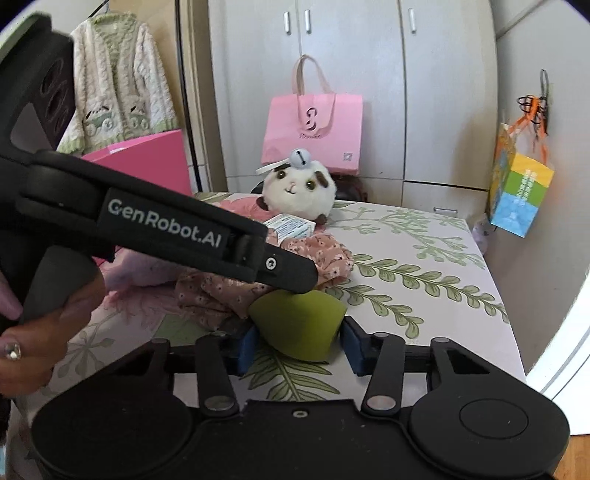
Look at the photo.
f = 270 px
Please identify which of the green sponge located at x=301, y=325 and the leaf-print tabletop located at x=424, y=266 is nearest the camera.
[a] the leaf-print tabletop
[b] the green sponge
b
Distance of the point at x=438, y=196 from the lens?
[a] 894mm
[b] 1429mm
a
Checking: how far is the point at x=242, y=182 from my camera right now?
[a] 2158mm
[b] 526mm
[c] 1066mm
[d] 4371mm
c
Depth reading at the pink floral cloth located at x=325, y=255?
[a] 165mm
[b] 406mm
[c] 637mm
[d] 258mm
a
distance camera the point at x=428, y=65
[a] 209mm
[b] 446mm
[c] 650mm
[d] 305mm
c
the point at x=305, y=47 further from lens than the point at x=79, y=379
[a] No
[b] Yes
b
